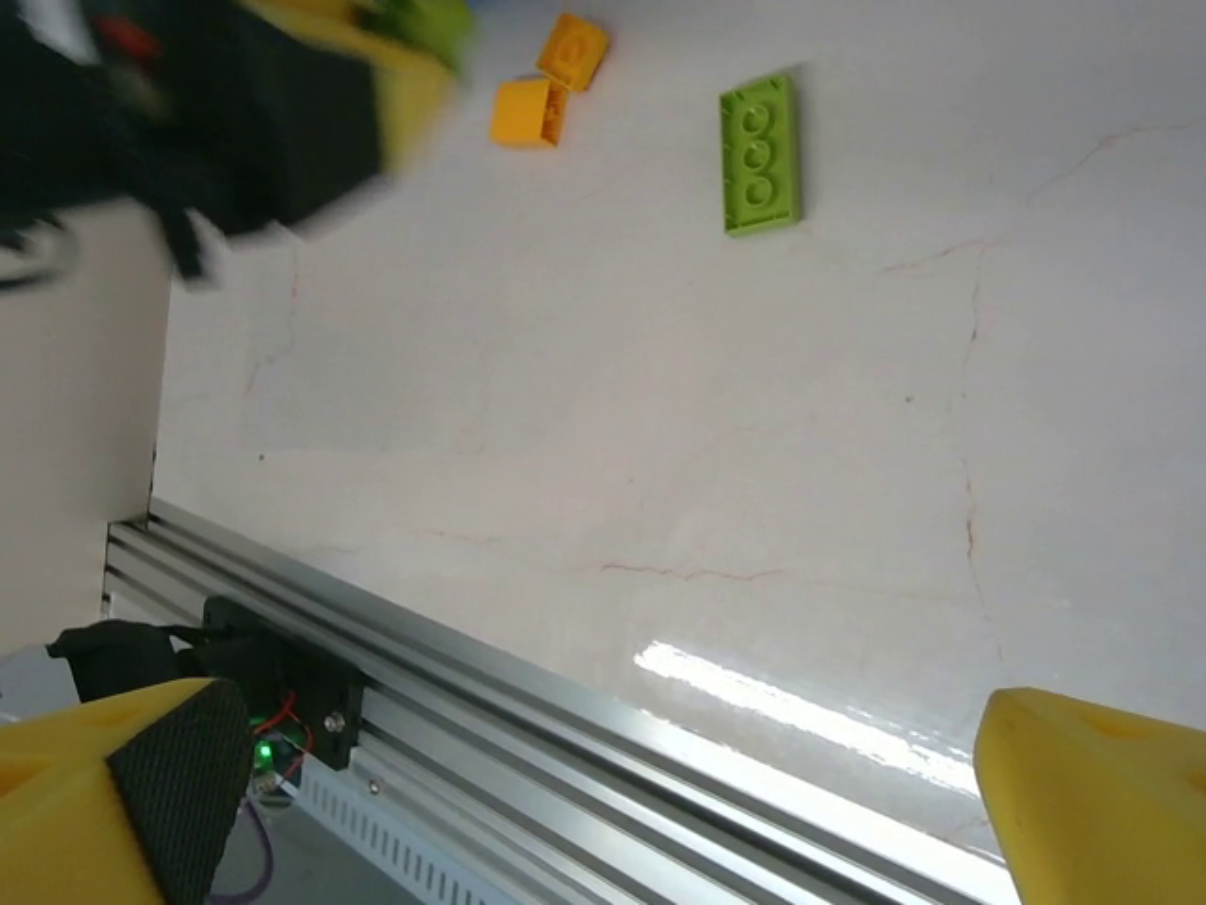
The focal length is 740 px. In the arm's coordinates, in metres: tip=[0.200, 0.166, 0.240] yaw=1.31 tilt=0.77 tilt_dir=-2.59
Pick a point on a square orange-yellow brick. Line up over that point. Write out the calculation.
Square orange-yellow brick: pixel (571, 55)
Going straight down, the gripper lands at: (952, 556)
Gap right in the picture ≈ -0.176 m
Gap up in the picture ≈ 0.248 m
Picture right, in the arm's axes = (cos(yaw), sin(yaw)) = (cos(1.31), sin(1.31)) = (0.258, 0.966)
Picture up, in the arm's axes = (-sin(yaw), cos(yaw)) = (-0.966, 0.258)
Move = gap right * picture right + gap up * picture up = -0.176 * (0.258, 0.966) + 0.248 * (-0.966, 0.258) = (-0.285, -0.106) m
Goal = tip + move = (0.200, 0.166) + (-0.285, -0.106) = (-0.085, 0.060) m
Distance to move = sqrt((-0.285)^2 + (-0.106)^2) = 0.304 m
Lined up before the move (within 0.02 m)? 0.304 >= 0.02, so no
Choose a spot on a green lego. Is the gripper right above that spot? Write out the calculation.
Green lego: pixel (760, 159)
Going straight down, the gripper lands at: (952, 556)
Gap right in the picture ≈ -0.073 m
Gap up in the picture ≈ 0.169 m
Picture right, in the arm's axes = (cos(yaw), sin(yaw)) = (cos(1.31), sin(1.31)) = (0.258, 0.966)
Picture up, in the arm's axes = (-sin(yaw), cos(yaw)) = (-0.966, 0.258)
Move = gap right * picture right + gap up * picture up = -0.073 * (0.258, 0.966) + 0.169 * (-0.966, 0.258) = (-0.182, -0.027) m
Goal = tip + move = (0.200, 0.166) + (-0.182, -0.027) = (0.018, 0.139) m
Distance to move = sqrt((-0.182)^2 + (-0.027)^2) = 0.184 m
Lined up (within 0.02 m)? 0.184 >= 0.02, so no
